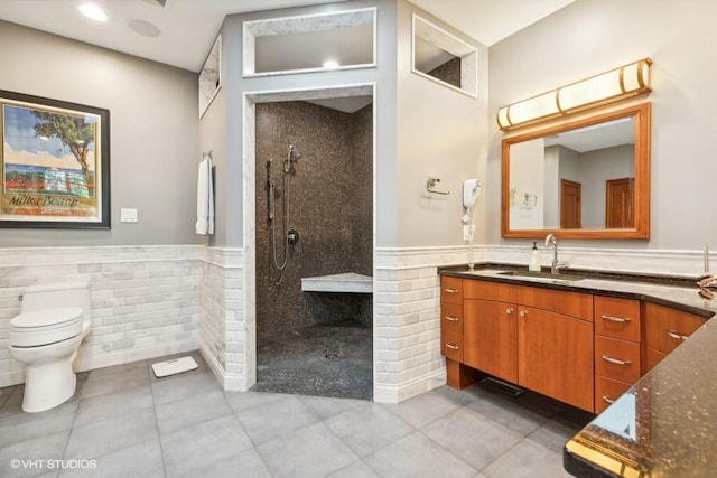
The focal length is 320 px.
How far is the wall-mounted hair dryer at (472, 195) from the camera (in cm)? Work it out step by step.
Edge pixels: (471, 178), (471, 208)
True size ≈ 23.7 cm
Size in the image = 208 - 178 = 30 px
Distance from the camera = focal length × true size / size in the image = 320 × 23.7 / 30 = 252.8 cm
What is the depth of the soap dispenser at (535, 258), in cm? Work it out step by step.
Edge pixels: (534, 241), (534, 271)
True size ≈ 22.5 cm
Size in the image = 271 - 241 = 30 px
Distance from the camera = focal length × true size / size in the image = 320 × 22.5 / 30 = 240.0 cm
